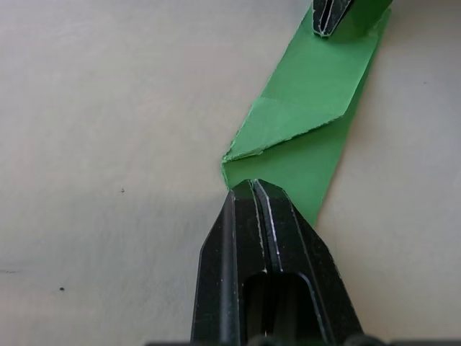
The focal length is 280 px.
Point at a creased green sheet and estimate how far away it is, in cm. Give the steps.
Location: (287, 144)
Edges: (268, 81), (354, 113)
Span in pixels = sqrt((354 - 268)**2 + (113 - 81)**2) = 92 px
Real span ~ 3.7 cm
Distance = focal length * real span / span in pixels = 280 * 3.7 / 92 = 11.3 cm
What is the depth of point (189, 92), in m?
0.117
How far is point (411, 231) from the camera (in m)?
0.096
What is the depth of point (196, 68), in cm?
12.3
